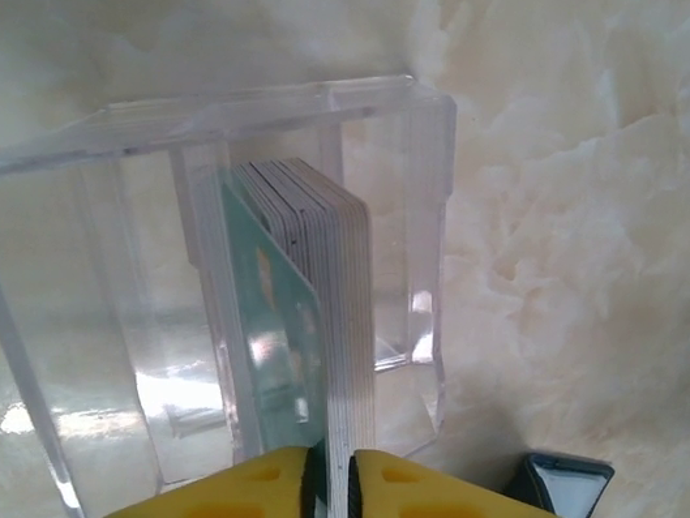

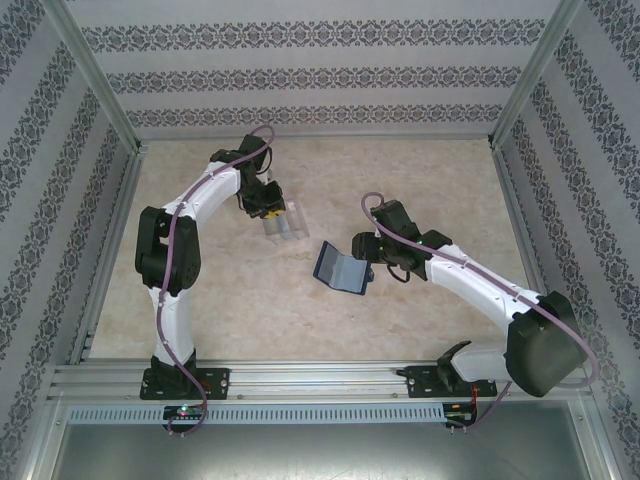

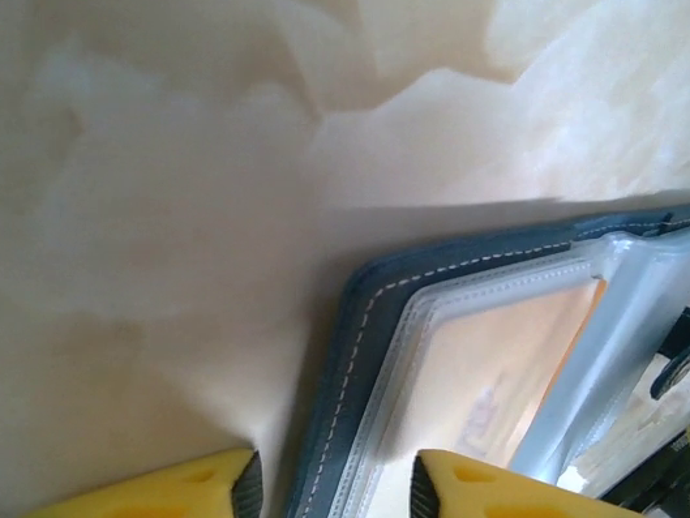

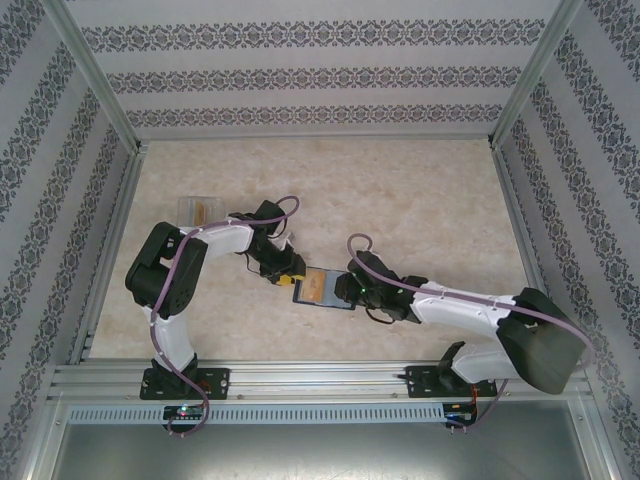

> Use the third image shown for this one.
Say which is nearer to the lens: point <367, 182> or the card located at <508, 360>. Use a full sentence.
Between point <367, 182> and the card located at <508, 360>, the lens is nearest to point <367, 182>.
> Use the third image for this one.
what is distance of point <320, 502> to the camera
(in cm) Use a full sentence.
The range from the camera to point <320, 502> is 9.3 cm.
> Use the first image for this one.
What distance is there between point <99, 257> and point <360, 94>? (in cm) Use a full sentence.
The Euclidean distance from point <99, 257> to point <360, 94> measures 9.1 cm.
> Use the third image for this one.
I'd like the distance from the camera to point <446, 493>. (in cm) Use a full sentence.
The range from the camera to point <446, 493> is 7.2 cm.
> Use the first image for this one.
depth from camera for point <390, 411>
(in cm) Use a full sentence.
In camera coordinates, point <390, 411> has a depth of 21.0 cm.
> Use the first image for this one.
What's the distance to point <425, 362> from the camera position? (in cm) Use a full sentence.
In camera coordinates, point <425, 362> has a depth of 20.9 cm.
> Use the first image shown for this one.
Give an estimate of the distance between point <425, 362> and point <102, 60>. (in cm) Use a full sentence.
Taking depth into account, point <425, 362> and point <102, 60> are 15.4 cm apart.
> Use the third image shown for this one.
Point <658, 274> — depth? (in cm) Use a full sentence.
Point <658, 274> lies at roughly 13.0 cm from the camera.
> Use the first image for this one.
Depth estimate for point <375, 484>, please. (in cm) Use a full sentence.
Looking through the camera, point <375, 484> is about 7.3 cm away.
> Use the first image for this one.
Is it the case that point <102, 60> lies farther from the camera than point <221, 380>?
No.
